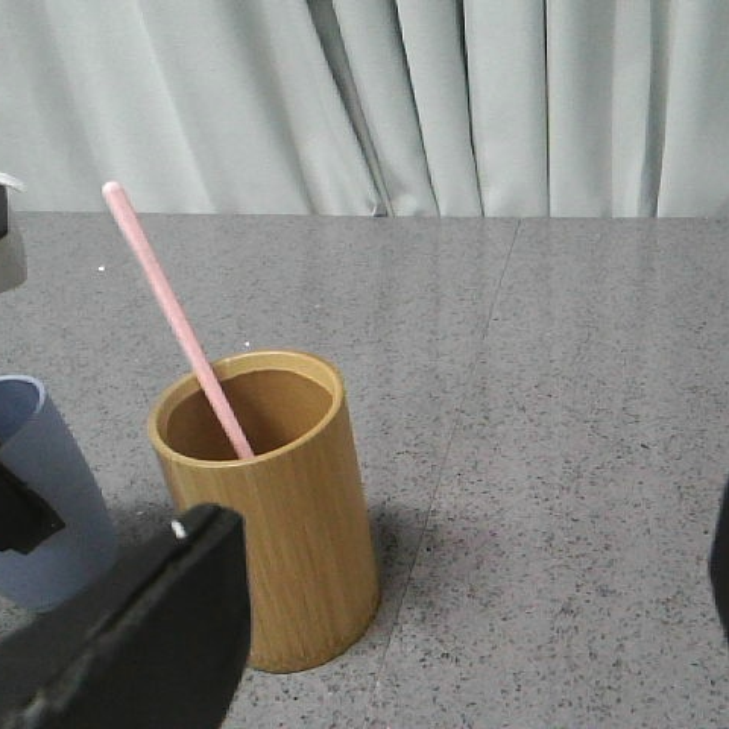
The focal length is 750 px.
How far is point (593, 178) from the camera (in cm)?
75.7
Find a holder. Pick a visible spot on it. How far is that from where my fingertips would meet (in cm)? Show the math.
Where the fingertips would meet: pixel (479, 552), depth: about 11.7 cm
Holder: pixel (269, 503), depth: about 30.0 cm
Forward = object depth - fingertip depth = 30.0 - 11.7 = 18.3 cm
Right of the fingertips: about -7.9 cm
Down from the fingertips: about 3.0 cm
Straight-line distance = sqrt(forward^2 + right^2 + down^2) = sqrt(18.3^2 + (-7.9)^2 + 3.0^2) = 20.2 cm
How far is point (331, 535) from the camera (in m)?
0.33
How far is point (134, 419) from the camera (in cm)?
53.6
